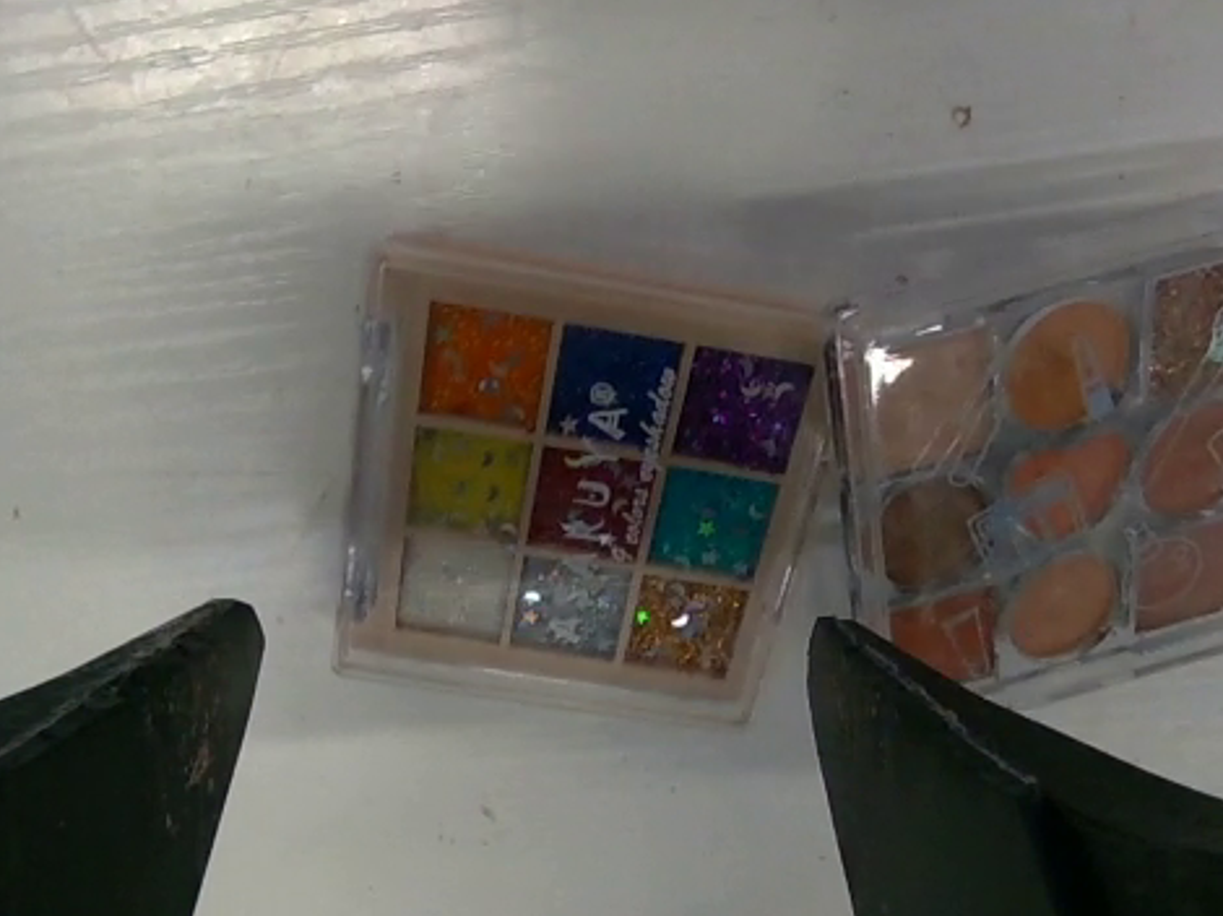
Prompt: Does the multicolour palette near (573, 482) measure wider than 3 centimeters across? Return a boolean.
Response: true

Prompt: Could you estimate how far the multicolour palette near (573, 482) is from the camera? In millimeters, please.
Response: 158

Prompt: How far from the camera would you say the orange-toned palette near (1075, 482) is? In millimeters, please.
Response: 151

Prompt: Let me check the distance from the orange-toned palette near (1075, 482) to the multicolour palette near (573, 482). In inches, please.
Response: 3.0

